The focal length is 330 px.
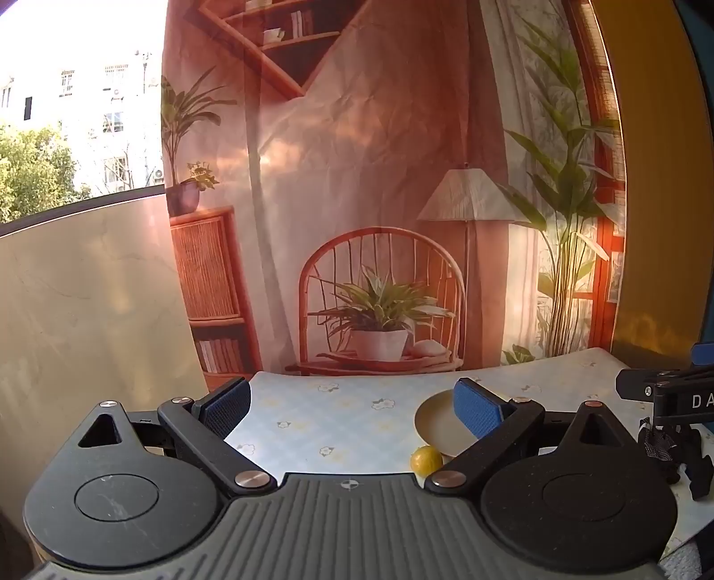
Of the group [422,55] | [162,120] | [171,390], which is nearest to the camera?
[422,55]

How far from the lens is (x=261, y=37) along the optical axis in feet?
1.99

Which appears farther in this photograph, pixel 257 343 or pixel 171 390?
pixel 171 390

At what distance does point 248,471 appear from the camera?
0.06 metres

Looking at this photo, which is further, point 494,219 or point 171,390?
point 171,390

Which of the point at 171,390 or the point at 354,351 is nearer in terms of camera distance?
the point at 354,351

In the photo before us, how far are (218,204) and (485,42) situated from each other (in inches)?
30.44

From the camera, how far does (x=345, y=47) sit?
0.61 metres

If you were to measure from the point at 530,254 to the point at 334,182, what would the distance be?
1.659ft

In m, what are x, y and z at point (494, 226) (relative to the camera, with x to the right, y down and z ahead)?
(0.338, -0.176, 0.722)

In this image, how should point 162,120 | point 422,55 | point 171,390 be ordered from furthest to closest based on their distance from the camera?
1. point 171,390
2. point 162,120
3. point 422,55

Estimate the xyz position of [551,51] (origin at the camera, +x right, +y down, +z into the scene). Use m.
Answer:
(0.515, -0.639, 0.554)

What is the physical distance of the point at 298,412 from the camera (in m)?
0.63

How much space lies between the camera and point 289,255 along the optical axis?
0.78 m

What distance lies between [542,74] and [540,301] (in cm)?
59.4

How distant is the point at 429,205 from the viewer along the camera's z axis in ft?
2.36

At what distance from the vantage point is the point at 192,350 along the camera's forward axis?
1063 millimetres

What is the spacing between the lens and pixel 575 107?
598 millimetres

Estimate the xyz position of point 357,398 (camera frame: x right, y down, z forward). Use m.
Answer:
(0.015, 0.197, 0.662)

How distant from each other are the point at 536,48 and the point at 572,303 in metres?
0.69

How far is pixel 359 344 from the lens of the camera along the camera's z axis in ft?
2.76

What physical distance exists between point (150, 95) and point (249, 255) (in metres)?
3.23

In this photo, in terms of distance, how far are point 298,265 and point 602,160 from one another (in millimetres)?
850
